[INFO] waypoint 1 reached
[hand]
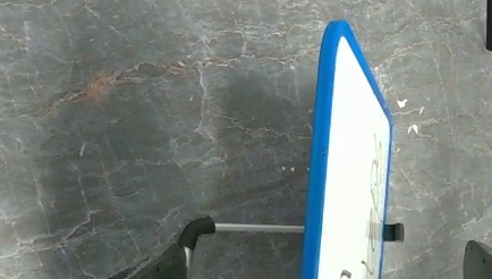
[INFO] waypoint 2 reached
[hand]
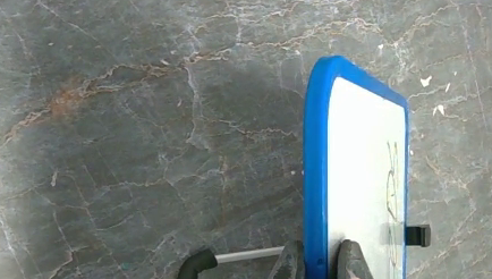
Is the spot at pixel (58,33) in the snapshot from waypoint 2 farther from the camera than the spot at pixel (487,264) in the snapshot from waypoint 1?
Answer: yes
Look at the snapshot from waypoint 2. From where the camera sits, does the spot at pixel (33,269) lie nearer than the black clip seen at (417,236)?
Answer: yes
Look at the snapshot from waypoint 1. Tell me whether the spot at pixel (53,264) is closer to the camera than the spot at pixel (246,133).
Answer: yes
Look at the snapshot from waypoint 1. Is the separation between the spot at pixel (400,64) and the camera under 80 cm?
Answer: yes
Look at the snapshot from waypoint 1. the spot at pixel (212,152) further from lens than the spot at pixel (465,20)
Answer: no
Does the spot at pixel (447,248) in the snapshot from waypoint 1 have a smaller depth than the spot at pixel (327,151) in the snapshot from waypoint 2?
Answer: no
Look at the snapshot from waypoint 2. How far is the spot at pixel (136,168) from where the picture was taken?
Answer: 26.2 cm
